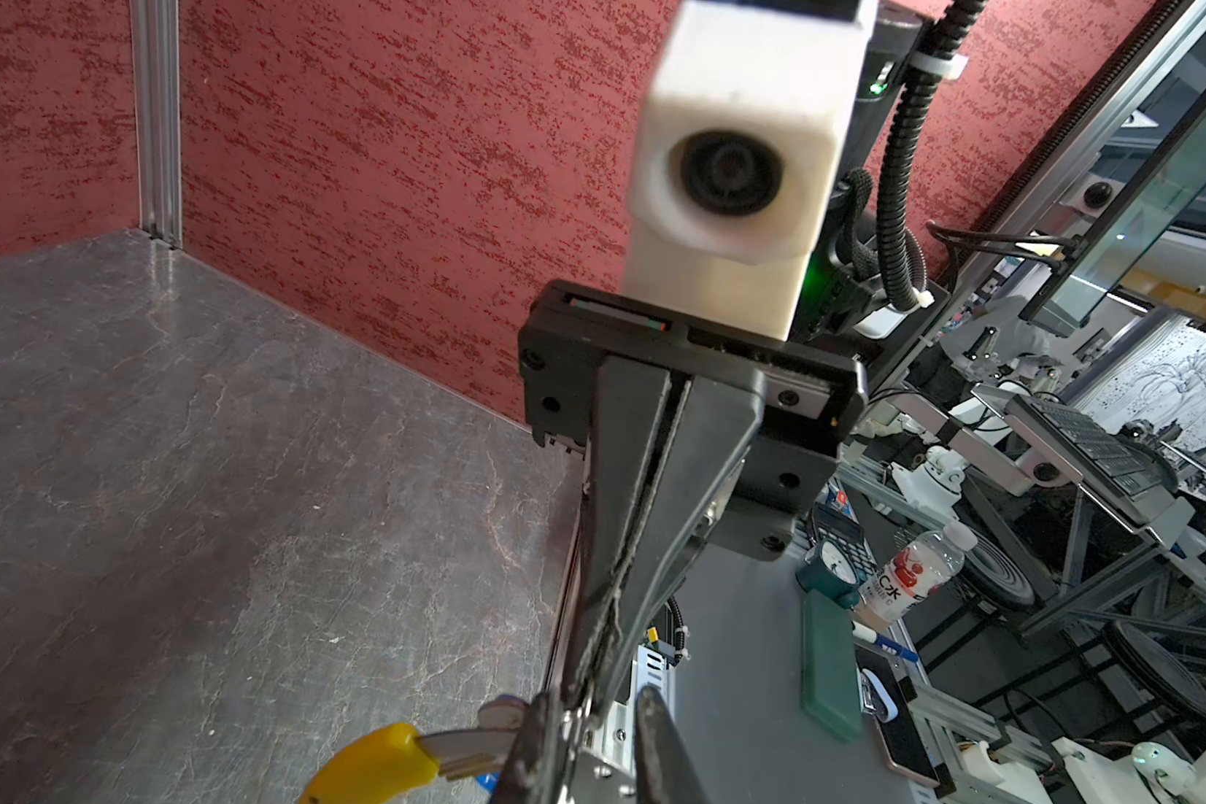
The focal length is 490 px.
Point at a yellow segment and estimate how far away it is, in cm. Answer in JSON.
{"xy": [386, 764], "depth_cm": 11.5}
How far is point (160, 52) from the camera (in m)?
0.612
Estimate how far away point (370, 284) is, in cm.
75.5
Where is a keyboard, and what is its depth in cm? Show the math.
Pixel: (1115, 466)
Edges: (1021, 396), (1147, 489)
Size in the image = sqrt((1147 - 1021)**2 + (489 - 396)**2) = 157 px
Actual size ~ 16.7 cm
Depth = focal length * actual size / size in the image = 490 * 16.7 / 157 = 52.1 cm
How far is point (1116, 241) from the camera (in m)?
0.495
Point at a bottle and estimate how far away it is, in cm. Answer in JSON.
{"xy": [926, 563], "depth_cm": 72.1}
